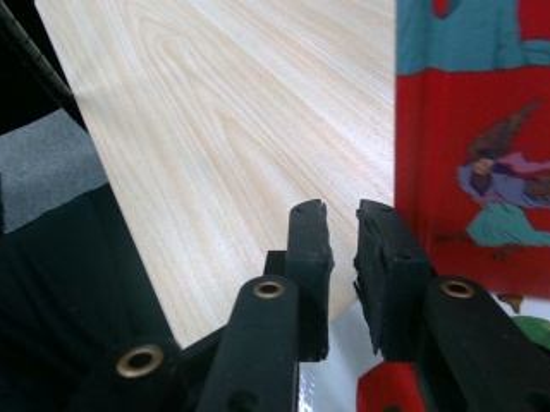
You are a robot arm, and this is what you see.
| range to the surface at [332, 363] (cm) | 12.1 |
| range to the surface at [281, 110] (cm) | 19.8 |
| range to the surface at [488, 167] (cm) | 7.8 |
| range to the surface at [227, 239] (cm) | 16.0 |
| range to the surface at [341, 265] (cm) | 14.0 |
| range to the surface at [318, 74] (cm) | 20.8 |
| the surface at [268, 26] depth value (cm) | 24.9 |
